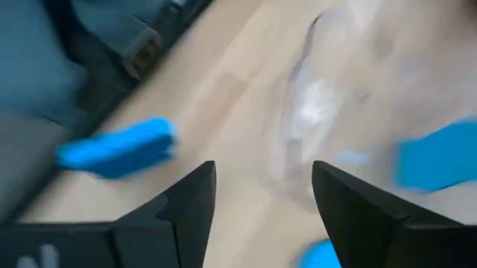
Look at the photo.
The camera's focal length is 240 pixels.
Tell me which way, left or right, the TCP should go for the blue sponge at pixel <112, 155>.

Left, that's it.

Is the blue sponge at pixel <112, 155> still farther away than 3 centimetres along the line the tool tip is pointing? Reply YES or NO.

YES

